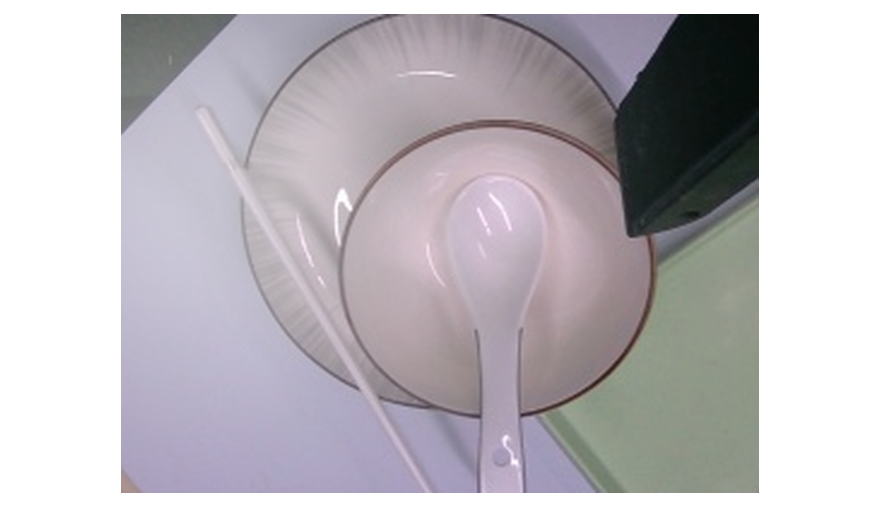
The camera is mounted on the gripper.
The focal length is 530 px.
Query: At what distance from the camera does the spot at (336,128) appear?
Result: 25.0 cm
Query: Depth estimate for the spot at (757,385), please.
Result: 26.3 cm
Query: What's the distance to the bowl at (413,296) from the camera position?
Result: 23.7 cm
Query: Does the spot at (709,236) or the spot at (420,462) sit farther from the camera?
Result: the spot at (420,462)
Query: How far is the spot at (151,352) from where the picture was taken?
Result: 29.6 cm
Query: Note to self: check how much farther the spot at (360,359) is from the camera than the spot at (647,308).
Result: 6.8 cm
